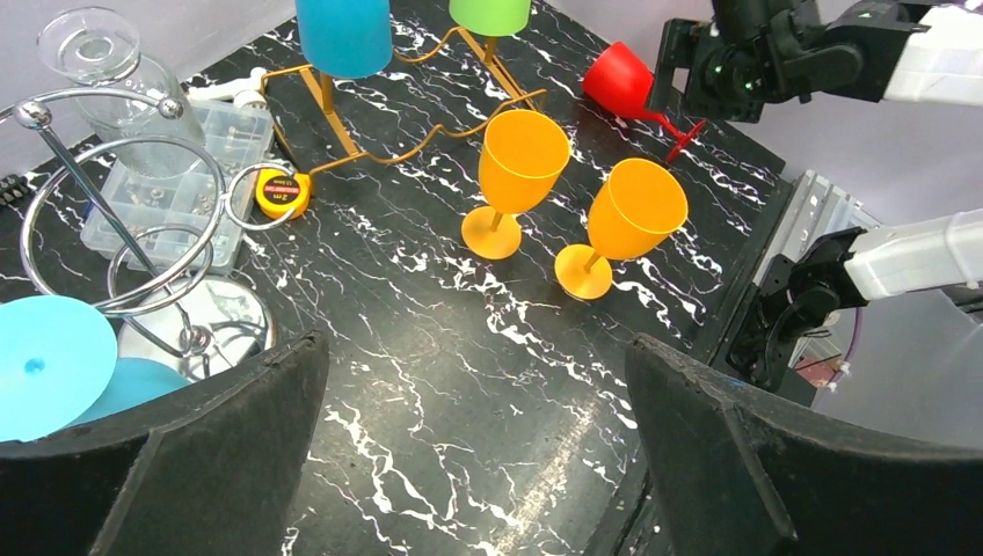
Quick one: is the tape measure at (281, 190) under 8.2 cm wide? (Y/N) Y.
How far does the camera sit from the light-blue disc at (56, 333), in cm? Close to 25 cm.
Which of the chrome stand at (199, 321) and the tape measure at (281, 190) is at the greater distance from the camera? Probably the tape measure.
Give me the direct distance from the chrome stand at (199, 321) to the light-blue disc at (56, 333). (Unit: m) That's roughly 0.24 m.
